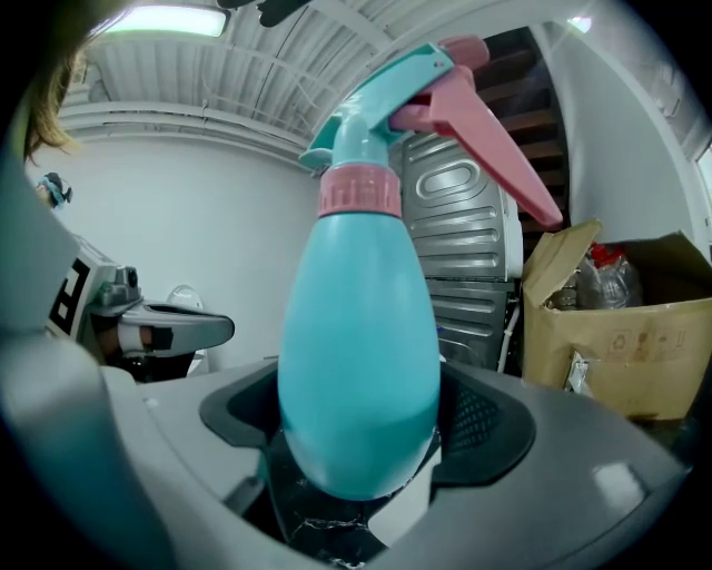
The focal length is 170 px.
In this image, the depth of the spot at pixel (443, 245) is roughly 0.68 m.
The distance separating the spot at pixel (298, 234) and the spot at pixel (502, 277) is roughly 1.95 m.
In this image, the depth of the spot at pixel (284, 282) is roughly 1.82 m.
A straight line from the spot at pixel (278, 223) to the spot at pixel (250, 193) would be 0.46 m long.
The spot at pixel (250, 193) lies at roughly 1.52 m from the camera.
